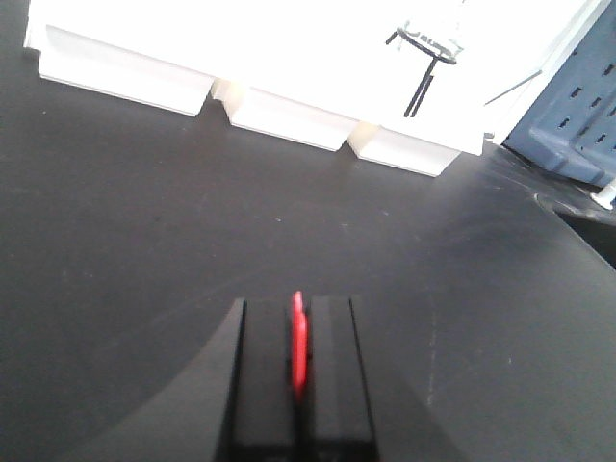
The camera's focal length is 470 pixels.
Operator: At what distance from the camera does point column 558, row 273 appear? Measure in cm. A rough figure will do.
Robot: 53 cm
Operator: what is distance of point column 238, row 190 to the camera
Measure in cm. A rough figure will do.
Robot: 37 cm
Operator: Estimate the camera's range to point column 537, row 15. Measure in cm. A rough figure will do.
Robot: 75 cm
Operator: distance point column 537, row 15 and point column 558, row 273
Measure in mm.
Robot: 448 mm
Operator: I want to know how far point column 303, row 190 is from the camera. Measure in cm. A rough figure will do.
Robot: 42 cm
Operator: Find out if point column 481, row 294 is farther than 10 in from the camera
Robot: yep
